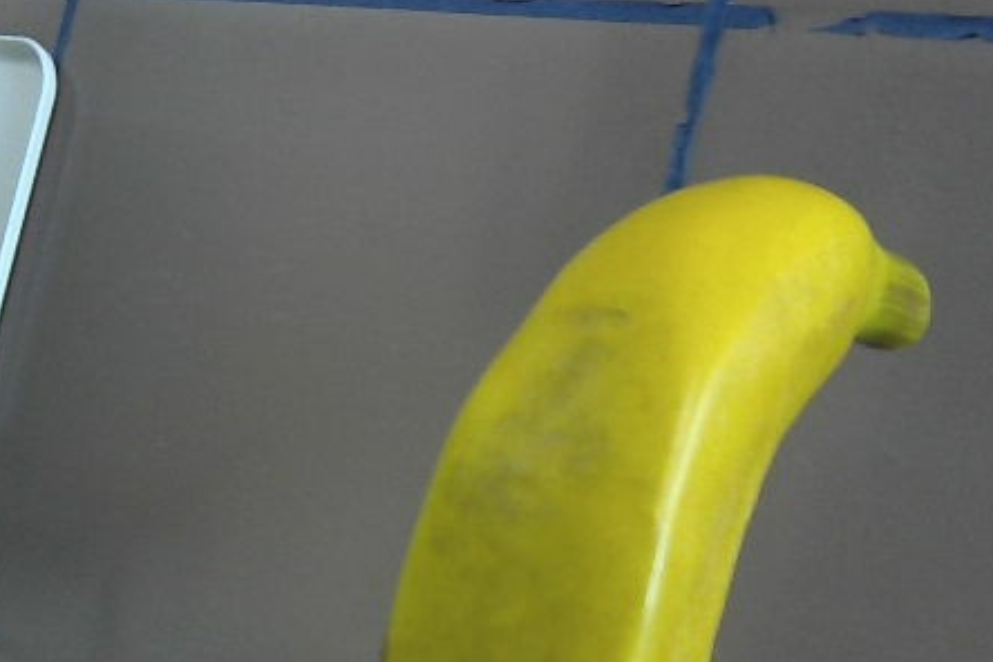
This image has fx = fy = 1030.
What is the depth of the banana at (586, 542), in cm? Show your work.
True span ≈ 3.6 cm
Edge pixels: (437, 472), (721, 605)
Span in pixels = √((721 - 437)² + (605 - 472)²) = 314 px
Distance = focal length × true span / span in pixels = 1030 × 3.6 / 314 = 11.8 cm
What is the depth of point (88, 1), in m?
0.633
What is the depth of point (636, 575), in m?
0.106
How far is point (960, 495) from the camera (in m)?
0.369
